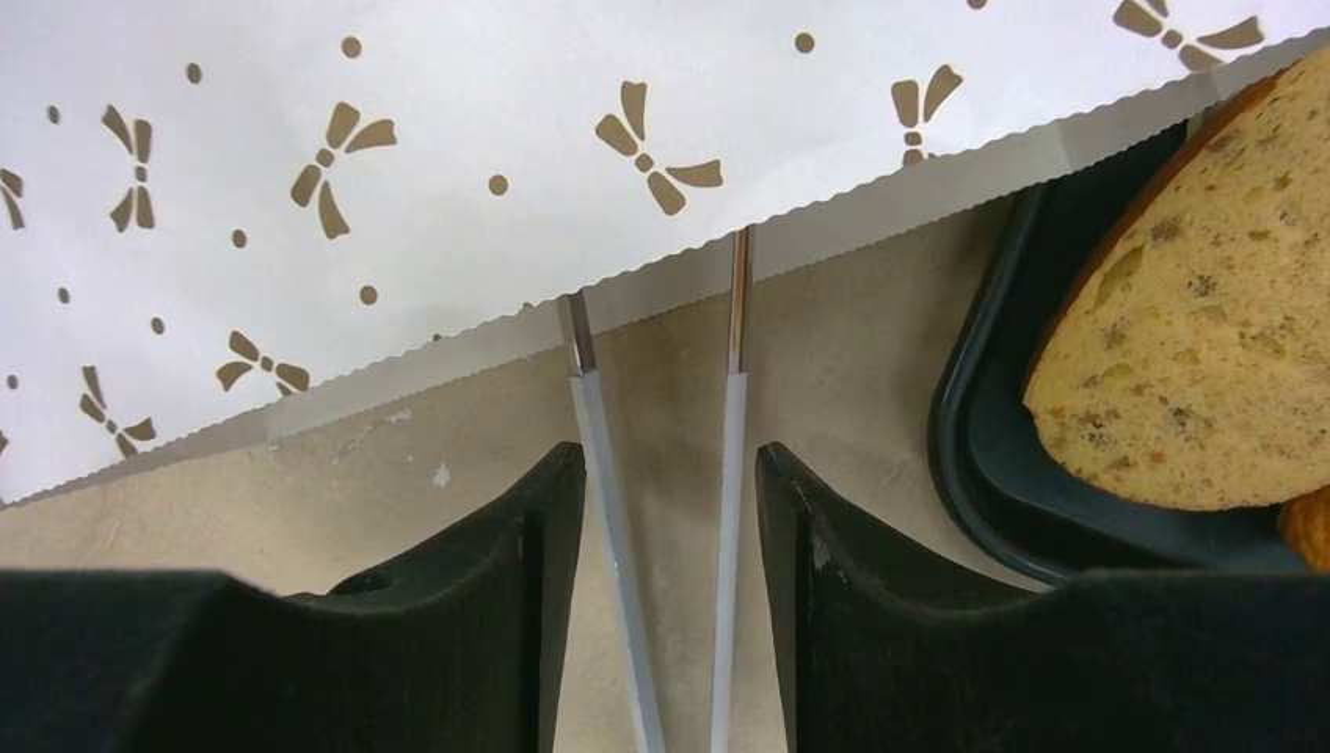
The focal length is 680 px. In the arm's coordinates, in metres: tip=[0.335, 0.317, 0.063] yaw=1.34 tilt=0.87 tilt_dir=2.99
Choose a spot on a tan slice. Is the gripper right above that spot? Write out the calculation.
Tan slice: at (1180, 377)
Spot straight below the gripper: (686, 435)
Gap right in the image ≈ 0.117 m
Gap up in the image ≈ 0.017 m
Image right, in the arm's axes = (cos(yaw), sin(yaw)) = (cos(1.34), sin(1.34)) = (0.229, 0.973)
Image up, in the arm's axes = (-sin(yaw), cos(yaw)) = (-0.973, 0.229)
Move = gap right × image right + gap up × image up = 0.117 × (0.229, 0.973) + 0.017 × (-0.973, 0.229) = (0.010, 0.118) m
New position = tip + move = (0.335, 0.317) + (0.010, 0.118) = (0.345, 0.435) m
Distance to move = √(0.010² + 0.118²) = 0.118 m
Lined up (within 0.02 m)? 0.118 ≥ 0.02, so no
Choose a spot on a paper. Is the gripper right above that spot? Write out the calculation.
Paper: at (275, 152)
Spot straight below the gripper: (686, 435)
Gap right in the image ≈ -0.057 m
Gap up in the image ≈ 0.052 m
Image right, in the arm's axes = (cos(yaw), sin(yaw)) = (cos(1.34), sin(1.34)) = (0.229, 0.973)
Image up, in the arm's axes = (-sin(yaw), cos(yaw)) = (-0.973, 0.229)
Move = gap right × image right + gap up × image up = -0.057 × (0.229, 0.973) + 0.052 × (-0.973, 0.229) = (-0.064, -0.044) m
New position = tip + move = (0.335, 0.317) + (-0.064, -0.044) = (0.271, 0.273) m
Distance to move = √((-0.064)² + (-0.044)²) = 0.078 m
Lined up (within 0.02 m)? 0.078 ≥ 0.02, so no
